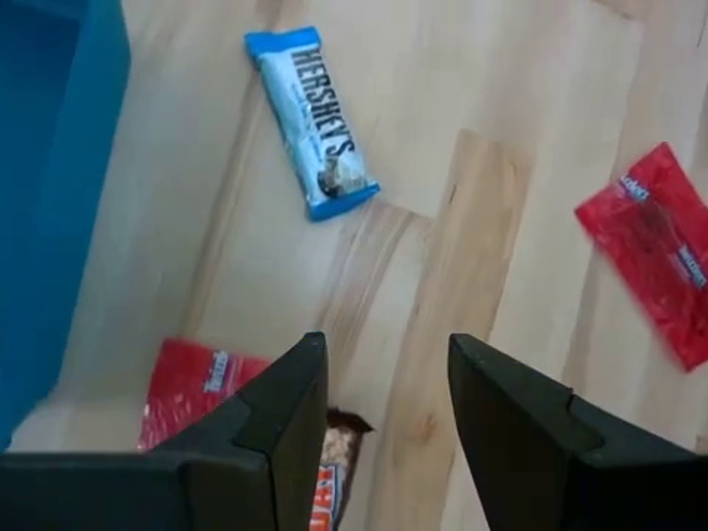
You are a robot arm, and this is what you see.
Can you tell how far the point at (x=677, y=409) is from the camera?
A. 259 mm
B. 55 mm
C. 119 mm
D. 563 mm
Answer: A.
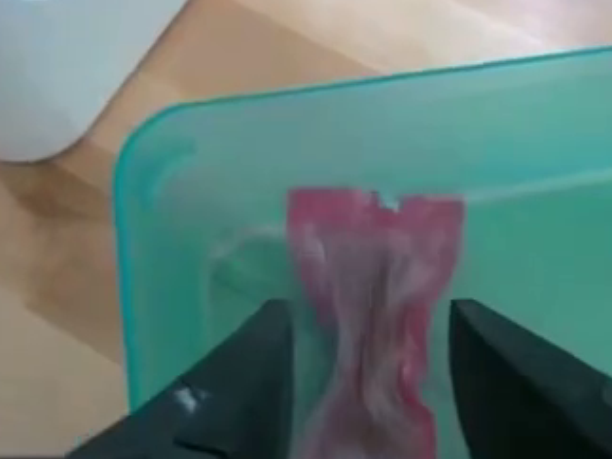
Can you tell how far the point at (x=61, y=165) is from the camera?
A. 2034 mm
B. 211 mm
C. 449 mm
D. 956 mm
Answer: B.
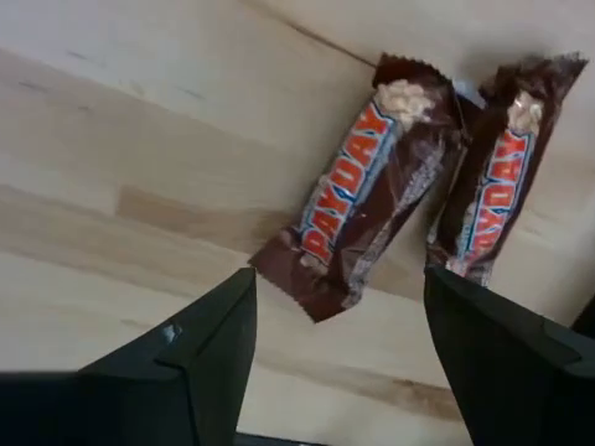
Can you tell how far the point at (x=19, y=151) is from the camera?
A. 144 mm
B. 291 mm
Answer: A.
